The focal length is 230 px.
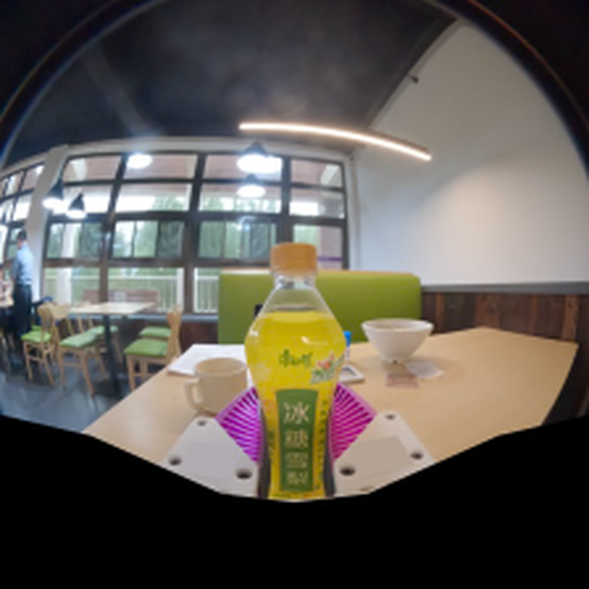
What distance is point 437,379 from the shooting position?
40.6 cm

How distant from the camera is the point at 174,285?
8.934 feet

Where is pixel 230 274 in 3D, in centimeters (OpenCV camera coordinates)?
(-38.0, -10.6, 128.7)

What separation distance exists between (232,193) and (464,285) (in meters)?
2.86

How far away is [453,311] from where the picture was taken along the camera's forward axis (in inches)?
45.07

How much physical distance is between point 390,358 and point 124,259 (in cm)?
331.6

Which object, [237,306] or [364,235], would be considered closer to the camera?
[237,306]

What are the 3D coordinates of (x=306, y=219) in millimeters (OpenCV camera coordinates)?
(144, -1024, 3085)

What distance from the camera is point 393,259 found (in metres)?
2.15

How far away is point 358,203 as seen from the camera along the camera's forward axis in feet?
9.54

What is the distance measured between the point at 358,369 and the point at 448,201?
4.771 feet

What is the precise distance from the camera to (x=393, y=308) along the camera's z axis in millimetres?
1430

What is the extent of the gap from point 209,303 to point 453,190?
290.5 centimetres

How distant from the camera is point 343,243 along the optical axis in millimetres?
3252

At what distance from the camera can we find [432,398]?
33.2 cm

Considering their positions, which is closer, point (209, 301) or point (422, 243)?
point (422, 243)

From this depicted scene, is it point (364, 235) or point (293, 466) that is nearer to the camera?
point (293, 466)

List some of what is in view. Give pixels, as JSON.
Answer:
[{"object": "worktop", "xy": [487, 382]}]
